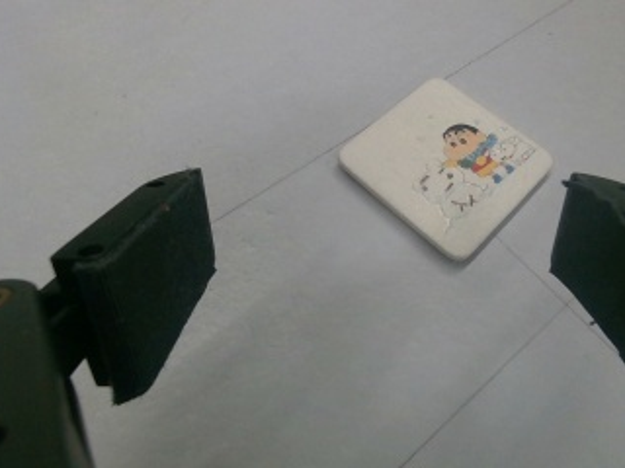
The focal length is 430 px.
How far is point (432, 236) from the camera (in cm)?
13.7
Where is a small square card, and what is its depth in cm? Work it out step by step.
Pixel: (440, 158)
Edges: (388, 112), (508, 213)
Apparent size = sqrt((508 - 388)^2 + (213 - 112)^2) = 157 px
Real size ≈ 5.6 cm
Depth = focal length * real size / apparent size = 430 * 5.6 / 157 = 15.3 cm
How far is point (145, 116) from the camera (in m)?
0.16
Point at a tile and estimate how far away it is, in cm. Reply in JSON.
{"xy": [567, 412], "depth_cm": 11.8}
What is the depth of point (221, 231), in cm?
14.0
